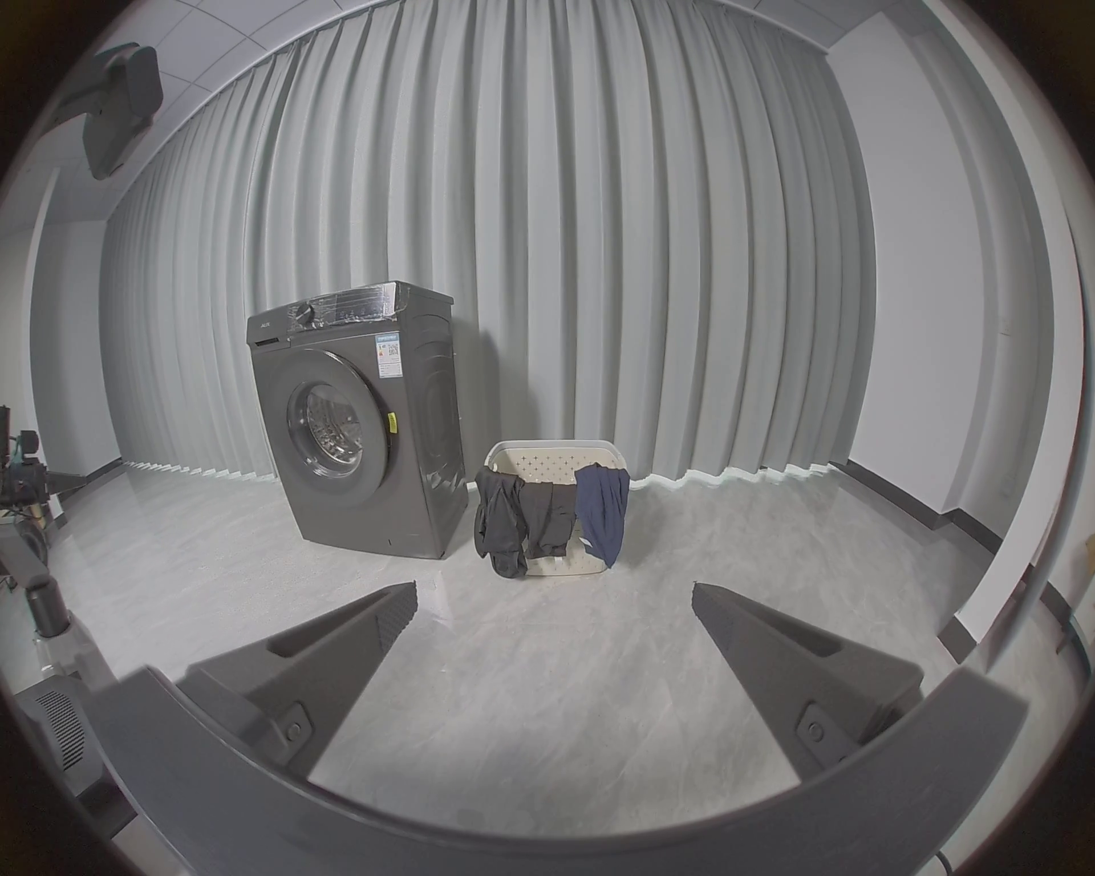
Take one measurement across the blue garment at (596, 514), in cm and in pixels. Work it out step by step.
Physical span ~ 12.0 cm
Edge pixels: (576, 512), (624, 518)
Span in pixels = sqrt((624 - 576)**2 + (518 - 512)**2) = 48 px
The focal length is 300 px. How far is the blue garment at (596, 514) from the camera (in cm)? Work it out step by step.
Depth = focal length * physical span / span in pixels = 300 * 12.0 / 48 = 75.0 cm
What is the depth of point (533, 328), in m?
1.225
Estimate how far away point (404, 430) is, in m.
0.750
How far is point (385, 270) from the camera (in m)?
1.117
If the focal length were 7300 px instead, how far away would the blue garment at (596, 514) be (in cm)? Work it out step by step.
Depth = focal length * physical span / span in pixels = 7300 * 12.0 / 48 = 1825.0 cm
